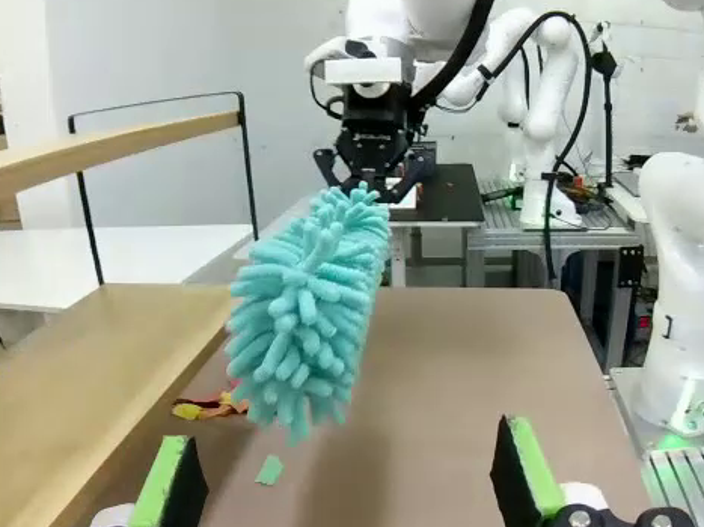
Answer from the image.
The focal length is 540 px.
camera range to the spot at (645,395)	28.5 in
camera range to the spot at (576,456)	19.4 in
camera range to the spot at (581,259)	86.2 in
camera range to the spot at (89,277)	45.0 in
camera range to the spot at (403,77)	21.0 in
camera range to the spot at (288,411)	9.7 in
